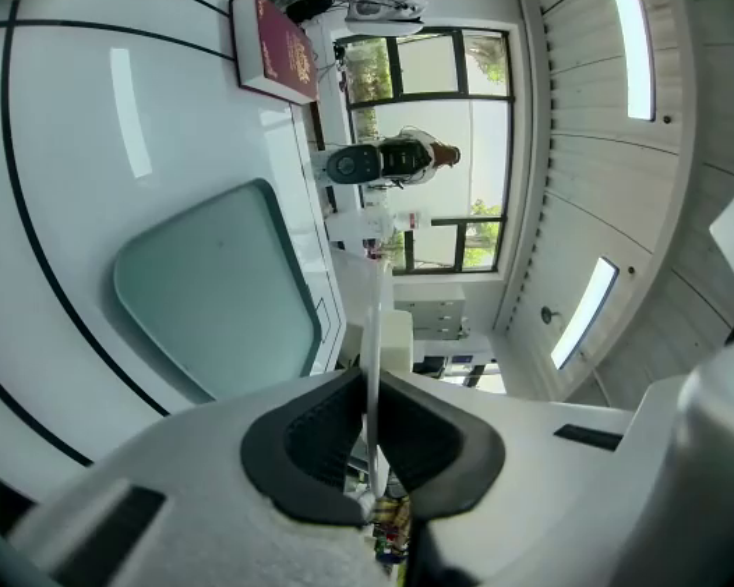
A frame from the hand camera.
Report the depth value at the spot at pixel (401, 286). Use meters. Tell me briefly.
Answer:
Close to 3.38 m.
Is the spot at pixel (334, 223) at a shallower depth than the spot at pixel (450, 308)?
Answer:
Yes
Find the difference in distance from the camera, the spot at pixel (457, 333) versus the spot at pixel (549, 368). Use meters. Tell me briefly.
Answer:
Roughly 1.06 m farther from the camera.
Estimate how far from the lens the spot at pixel (335, 250) is. Use meters. Tell me briefly.
Answer:
Roughly 1.11 m from the viewpoint.
Range to the spot at pixel (371, 123), in meters? Tell me briefly.
Answer:
Its depth is about 2.25 m.
How far apart are the spot at pixel (450, 308) and the spot at pixel (401, 286) in real space, point to point, in meters? Tell me briefly.
Answer:
The distance is about 0.84 m.
